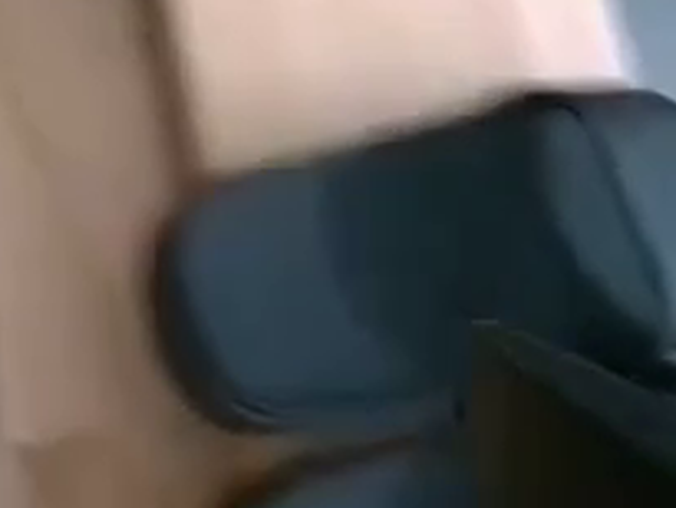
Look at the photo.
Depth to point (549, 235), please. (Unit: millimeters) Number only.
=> 361
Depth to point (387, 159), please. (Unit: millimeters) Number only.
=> 344
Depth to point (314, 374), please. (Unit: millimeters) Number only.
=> 309
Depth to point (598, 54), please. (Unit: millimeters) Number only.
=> 442
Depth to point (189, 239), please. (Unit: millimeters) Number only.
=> 292
